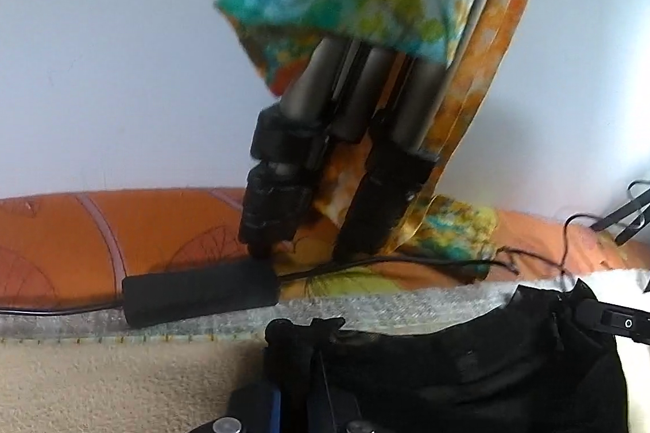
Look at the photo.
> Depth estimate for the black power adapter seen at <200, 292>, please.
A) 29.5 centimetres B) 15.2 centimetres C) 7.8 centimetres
B) 15.2 centimetres
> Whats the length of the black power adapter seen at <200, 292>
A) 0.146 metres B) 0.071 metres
B) 0.071 metres
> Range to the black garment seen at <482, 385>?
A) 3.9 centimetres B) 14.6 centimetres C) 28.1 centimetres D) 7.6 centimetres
B) 14.6 centimetres
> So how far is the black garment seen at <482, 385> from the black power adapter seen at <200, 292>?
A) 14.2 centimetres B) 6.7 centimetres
A) 14.2 centimetres
